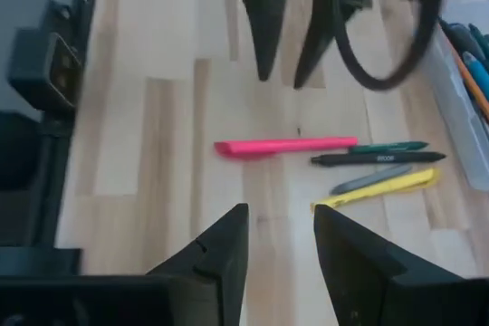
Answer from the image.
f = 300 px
Along the approach vector, what's the offset from the TCP to the pink marker at pixel (232,148)? I need it in inches. Roughly is fine. Write numbers in words.
Six inches.
To center the gripper on the yellow pen at pixel (417,180), go left or right?
Right.
how far left or right do the fingers have to go to be in line with the black pen at pixel (330,159)
I need it in inches. Roughly is fine. Write numbers in words.
Right: two inches.
The green pen at pixel (407,145), relative to the gripper: left side or right side?
Right.
After going 3 inches forward, am I still short of the black pen at pixel (330,159)?
Yes.
Along the approach axis only, how far from the fingertips to the green pen at pixel (407,145)? I need it in inches. Roughly is fine. Write numbers in words.
Seven inches.
Along the approach direction, how far must the gripper still advance to reach the yellow pen at pixel (417,180)? I need it in inches. Roughly is fine. Write numbers in words.
Six inches.
